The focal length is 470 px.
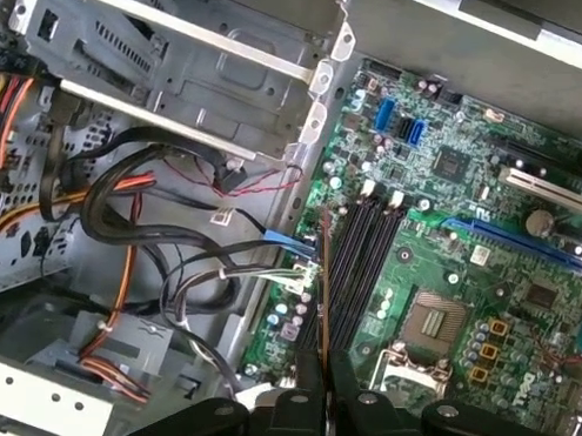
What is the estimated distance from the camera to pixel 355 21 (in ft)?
0.91

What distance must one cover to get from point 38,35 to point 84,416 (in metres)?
0.16

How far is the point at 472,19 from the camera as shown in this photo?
0.570 ft

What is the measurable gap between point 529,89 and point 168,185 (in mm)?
244

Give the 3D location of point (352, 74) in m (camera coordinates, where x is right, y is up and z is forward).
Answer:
(0.043, 0.102, 0.331)

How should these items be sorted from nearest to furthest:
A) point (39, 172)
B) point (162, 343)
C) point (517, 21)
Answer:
1. point (517, 21)
2. point (39, 172)
3. point (162, 343)

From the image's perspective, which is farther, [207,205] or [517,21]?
[207,205]

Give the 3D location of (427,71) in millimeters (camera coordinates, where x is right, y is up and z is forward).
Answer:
(91, 98, 309)

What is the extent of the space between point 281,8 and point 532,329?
288 millimetres

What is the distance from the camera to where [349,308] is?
33.0 cm

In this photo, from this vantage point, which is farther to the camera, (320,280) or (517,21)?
(320,280)

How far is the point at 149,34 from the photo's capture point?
29.8 centimetres

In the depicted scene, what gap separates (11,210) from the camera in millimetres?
246

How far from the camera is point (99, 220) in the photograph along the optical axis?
0.23m

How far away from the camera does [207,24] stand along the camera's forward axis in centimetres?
33.4

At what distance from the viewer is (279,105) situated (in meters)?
0.34

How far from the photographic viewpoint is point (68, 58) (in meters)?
0.22

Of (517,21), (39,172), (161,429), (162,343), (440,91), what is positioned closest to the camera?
(161,429)

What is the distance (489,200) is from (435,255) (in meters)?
0.06

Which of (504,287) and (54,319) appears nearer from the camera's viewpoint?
(54,319)

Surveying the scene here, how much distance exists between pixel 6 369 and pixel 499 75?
29.5 centimetres

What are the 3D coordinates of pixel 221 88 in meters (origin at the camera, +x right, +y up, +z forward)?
(-0.050, 0.094, 0.339)

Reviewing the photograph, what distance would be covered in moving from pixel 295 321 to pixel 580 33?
0.760 ft
